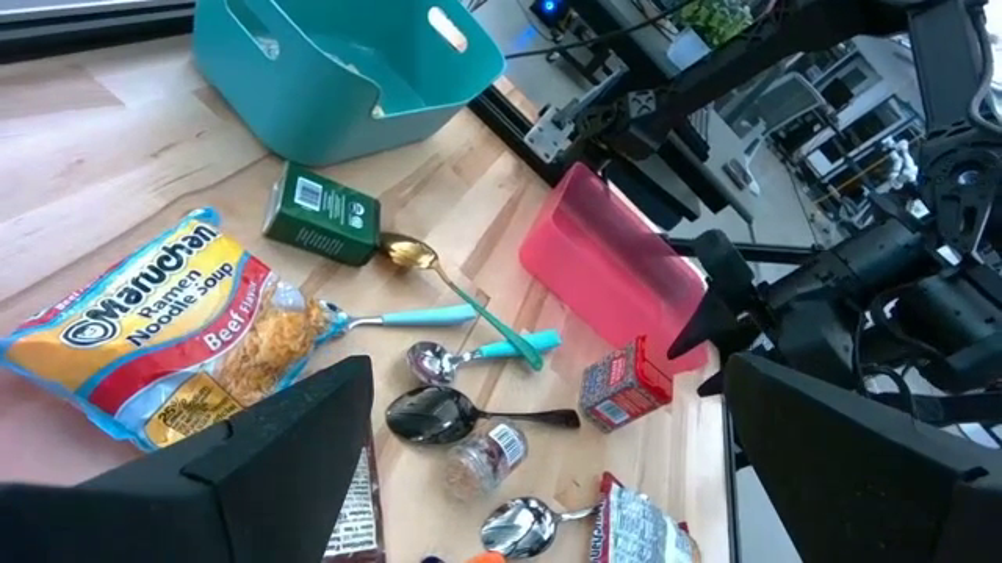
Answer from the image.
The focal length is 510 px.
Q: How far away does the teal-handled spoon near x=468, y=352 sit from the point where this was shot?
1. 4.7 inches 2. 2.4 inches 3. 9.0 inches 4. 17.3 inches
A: 4
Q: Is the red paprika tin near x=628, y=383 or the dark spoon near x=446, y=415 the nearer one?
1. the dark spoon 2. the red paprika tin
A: 1
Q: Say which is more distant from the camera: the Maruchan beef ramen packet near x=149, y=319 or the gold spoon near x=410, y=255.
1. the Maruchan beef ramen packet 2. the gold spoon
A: 2
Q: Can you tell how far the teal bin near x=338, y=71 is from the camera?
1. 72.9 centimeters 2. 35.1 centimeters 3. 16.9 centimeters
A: 2
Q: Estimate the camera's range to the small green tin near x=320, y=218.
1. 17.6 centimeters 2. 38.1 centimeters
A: 2
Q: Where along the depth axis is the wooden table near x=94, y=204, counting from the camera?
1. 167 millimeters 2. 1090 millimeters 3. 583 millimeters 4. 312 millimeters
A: 4
